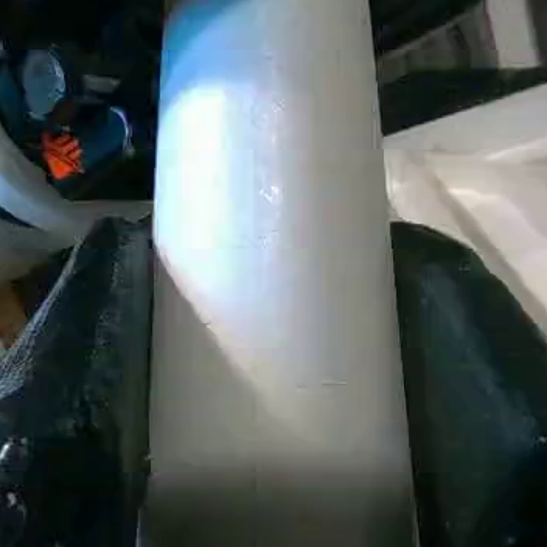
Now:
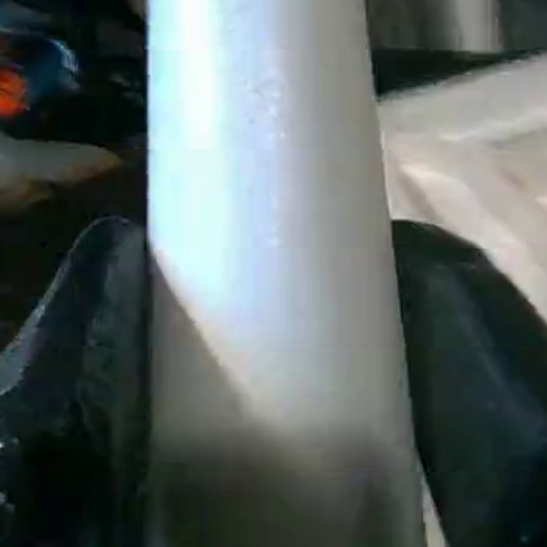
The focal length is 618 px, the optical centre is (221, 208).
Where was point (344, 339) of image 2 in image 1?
moved
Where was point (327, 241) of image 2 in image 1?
moved
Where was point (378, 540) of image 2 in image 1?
on the gripper
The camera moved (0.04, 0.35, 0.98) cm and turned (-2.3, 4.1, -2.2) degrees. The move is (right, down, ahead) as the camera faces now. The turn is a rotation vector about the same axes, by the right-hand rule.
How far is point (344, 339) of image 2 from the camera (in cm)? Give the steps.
In image 1: it moved, so can't triangulate
Estimated depth ≈ 8.4 cm
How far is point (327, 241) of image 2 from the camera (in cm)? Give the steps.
In image 1: it moved, so can't triangulate
Estimated depth ≈ 8.8 cm
